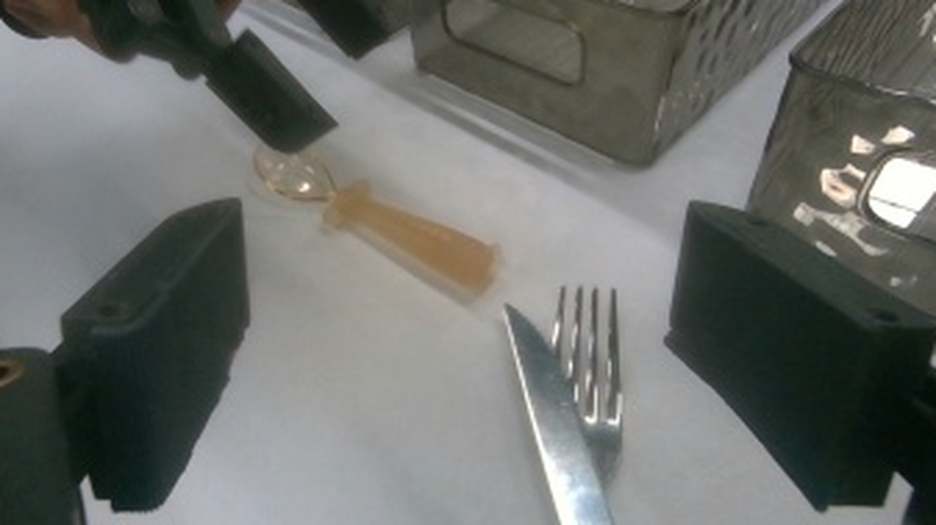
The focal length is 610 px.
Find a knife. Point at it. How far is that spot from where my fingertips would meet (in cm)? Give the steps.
Where the fingertips would meet: pixel (452, 238), depth ~ 11.2 cm
Knife: pixel (570, 473), depth ~ 17.7 cm
Forward = object depth - fingertip depth = 17.7 - 11.2 = 6.5 cm
Right of the fingertips ~ 4.0 cm
Down from the fingertips ~ 7.4 cm
Total distance = sqrt(forward**2 + right**2 + down**2) = sqrt(6.5**2 + 4.0**2 + 7.4**2) = 10.6 cm
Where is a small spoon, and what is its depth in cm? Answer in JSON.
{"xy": [437, 251], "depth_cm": 24.0}
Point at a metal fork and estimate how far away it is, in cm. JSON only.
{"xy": [598, 406], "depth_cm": 19.4}
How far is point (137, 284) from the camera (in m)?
0.07
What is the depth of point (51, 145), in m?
0.34
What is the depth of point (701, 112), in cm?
28.4
